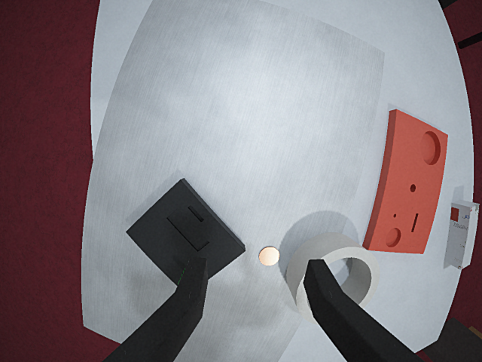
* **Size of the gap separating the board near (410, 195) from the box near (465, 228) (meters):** 0.06m
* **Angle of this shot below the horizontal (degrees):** 84 deg
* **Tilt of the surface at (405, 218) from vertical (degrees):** 90 deg
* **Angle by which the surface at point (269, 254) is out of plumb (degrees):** 90 deg
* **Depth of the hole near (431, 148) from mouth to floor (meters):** 0.01m
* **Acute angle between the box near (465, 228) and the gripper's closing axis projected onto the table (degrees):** 81 deg
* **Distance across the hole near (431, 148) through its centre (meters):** 0.05m
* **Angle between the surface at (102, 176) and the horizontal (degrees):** 0 deg
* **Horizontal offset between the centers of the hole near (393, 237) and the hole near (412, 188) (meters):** 0.07m
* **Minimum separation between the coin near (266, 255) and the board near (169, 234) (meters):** 0.02m
